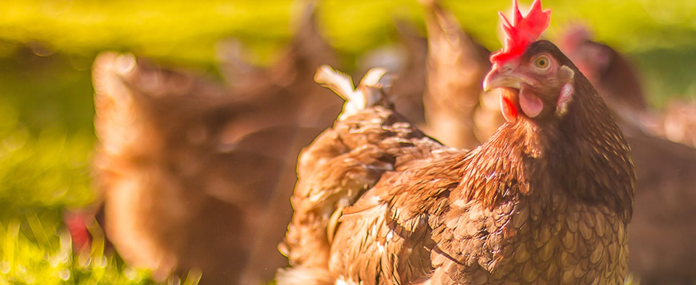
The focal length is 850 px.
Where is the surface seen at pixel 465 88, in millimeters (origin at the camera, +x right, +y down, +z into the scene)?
(534, -242, 3833)

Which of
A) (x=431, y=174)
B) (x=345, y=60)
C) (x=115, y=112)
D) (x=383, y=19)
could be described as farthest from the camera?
(x=383, y=19)

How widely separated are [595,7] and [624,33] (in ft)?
3.26

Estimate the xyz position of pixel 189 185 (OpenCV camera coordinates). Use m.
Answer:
(-0.72, 0.19, 3.97)

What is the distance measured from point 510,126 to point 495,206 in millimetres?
198

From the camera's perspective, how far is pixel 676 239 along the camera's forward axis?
3409mm

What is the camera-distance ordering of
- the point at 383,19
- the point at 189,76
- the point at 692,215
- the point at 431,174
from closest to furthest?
the point at 431,174
the point at 692,215
the point at 189,76
the point at 383,19

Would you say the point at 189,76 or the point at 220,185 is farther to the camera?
the point at 189,76

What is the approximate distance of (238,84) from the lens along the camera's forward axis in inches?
191

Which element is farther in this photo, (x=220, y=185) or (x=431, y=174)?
(x=220, y=185)

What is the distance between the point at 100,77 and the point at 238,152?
76 centimetres

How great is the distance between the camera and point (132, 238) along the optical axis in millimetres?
3975

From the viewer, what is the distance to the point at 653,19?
8.81 metres

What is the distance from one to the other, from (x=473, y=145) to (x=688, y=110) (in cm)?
151

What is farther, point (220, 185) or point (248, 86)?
point (248, 86)

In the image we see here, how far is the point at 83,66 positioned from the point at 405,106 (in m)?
4.69

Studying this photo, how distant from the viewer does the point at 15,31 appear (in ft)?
29.9

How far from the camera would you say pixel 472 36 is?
406 cm

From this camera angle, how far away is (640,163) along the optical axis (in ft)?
11.3

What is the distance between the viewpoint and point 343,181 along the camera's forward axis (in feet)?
8.34

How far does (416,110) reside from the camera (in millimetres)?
4645

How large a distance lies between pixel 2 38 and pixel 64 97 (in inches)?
87.0

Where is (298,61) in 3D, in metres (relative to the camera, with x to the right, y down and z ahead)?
(-0.27, -0.45, 4.75)
